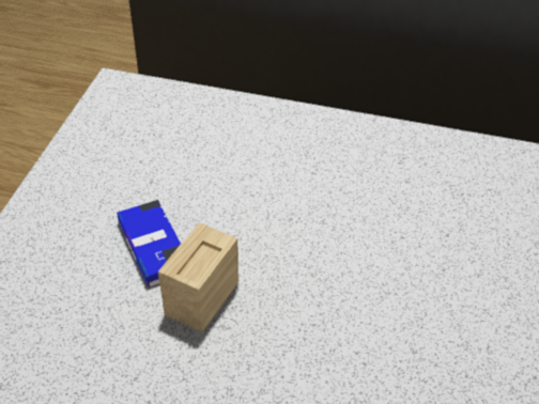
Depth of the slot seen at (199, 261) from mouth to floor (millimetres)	5 mm
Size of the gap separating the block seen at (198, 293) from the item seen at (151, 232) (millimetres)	5 mm
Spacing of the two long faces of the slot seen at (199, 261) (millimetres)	24 mm
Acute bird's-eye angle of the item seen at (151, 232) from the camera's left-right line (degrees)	65 deg
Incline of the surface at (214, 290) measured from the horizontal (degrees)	90 deg
